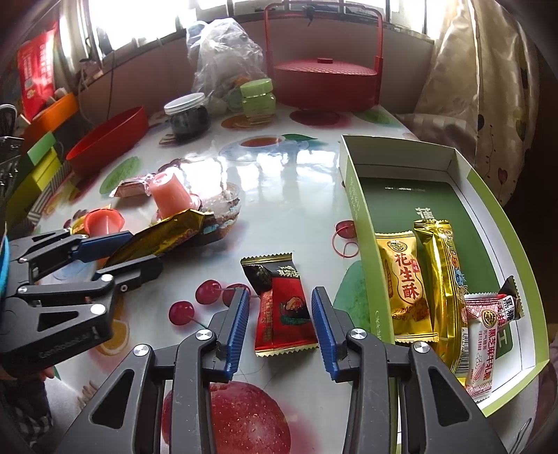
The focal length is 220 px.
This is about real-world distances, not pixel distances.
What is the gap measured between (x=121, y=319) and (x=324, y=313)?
0.500ft

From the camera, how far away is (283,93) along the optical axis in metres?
0.331

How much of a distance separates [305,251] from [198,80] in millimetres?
372

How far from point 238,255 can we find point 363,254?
0.089 m

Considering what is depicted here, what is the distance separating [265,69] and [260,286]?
397 mm

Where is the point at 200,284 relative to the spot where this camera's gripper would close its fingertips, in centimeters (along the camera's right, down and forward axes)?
(-5.7, -0.3, 1.4)

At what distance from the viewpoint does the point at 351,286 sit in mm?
133

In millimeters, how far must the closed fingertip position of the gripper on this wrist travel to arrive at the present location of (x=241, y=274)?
33

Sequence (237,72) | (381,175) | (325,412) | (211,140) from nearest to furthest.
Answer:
(325,412) → (381,175) → (211,140) → (237,72)

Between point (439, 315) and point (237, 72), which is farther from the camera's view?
point (237, 72)

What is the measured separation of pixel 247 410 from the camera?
0.092m

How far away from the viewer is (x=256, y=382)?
103mm

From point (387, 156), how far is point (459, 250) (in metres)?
0.119

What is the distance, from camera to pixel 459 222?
149mm

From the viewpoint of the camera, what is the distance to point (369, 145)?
0.187 metres

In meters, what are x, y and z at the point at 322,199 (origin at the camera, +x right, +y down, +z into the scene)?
(0.038, -0.033, 0.183)

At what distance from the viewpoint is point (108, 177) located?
0.860 ft

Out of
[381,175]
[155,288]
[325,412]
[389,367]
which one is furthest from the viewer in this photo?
[381,175]

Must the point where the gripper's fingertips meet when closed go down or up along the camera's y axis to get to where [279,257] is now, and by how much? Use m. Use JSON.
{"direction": "up", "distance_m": 0.024}

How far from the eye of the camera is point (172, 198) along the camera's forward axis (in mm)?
163

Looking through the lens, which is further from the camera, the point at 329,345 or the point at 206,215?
the point at 206,215

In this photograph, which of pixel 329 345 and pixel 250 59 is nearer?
pixel 329 345

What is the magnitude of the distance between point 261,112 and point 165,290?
0.280 meters

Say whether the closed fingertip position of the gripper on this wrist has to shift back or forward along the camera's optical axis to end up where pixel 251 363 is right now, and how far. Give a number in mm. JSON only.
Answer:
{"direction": "back", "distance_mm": 19}

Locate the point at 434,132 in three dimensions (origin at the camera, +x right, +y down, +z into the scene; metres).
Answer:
(0.389, -0.260, 0.381)

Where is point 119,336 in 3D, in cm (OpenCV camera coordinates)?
(-12.3, 7.6, 11.9)

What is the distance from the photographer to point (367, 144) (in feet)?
0.611
